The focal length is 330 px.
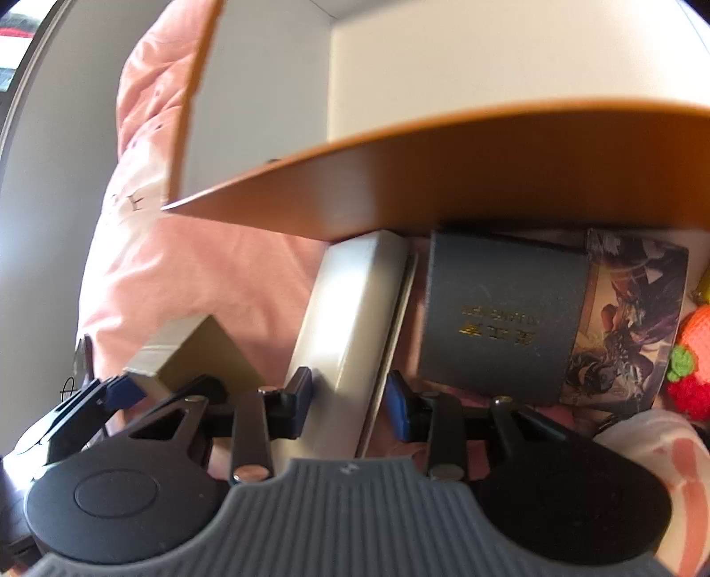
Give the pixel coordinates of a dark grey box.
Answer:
(502, 320)

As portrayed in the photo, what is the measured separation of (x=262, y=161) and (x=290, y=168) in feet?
0.319

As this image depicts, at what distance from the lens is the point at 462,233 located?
0.141m

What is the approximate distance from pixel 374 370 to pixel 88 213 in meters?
1.351

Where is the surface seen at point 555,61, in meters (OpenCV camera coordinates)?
(0.123, -0.145, 0.132)

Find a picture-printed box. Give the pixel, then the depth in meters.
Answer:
(630, 320), 0.117 meters

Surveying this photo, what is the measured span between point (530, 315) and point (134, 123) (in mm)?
499

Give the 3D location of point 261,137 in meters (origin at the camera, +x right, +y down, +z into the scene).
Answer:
(-0.052, -0.093, 0.169)

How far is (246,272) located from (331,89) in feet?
0.518

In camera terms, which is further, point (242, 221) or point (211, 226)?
point (211, 226)

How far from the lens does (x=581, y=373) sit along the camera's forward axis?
0.442 feet

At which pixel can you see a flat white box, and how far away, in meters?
(351, 329), 0.156 meters

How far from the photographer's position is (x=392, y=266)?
0.168 meters

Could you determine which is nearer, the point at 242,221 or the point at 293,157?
the point at 293,157

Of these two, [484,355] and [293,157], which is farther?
[484,355]

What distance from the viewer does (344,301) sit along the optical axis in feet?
0.539

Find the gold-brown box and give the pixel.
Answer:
(195,355)

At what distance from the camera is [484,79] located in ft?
0.523

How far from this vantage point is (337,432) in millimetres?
137

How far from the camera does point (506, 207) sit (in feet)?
0.377

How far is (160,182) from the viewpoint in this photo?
25.3 cm
